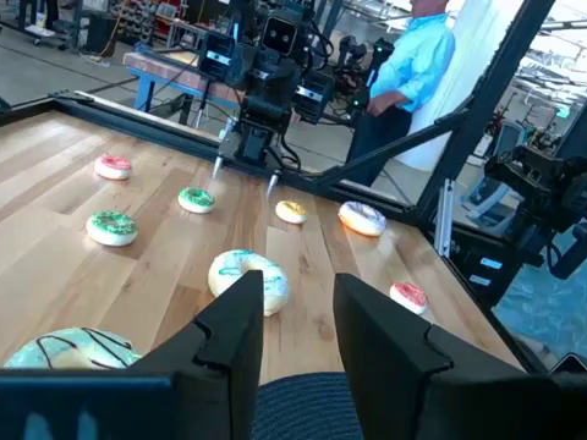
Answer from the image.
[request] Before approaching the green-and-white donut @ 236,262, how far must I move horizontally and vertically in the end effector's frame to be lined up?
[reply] left by 4.5 cm / down by 11.7 cm
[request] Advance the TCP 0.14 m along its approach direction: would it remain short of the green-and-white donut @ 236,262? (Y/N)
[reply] Y
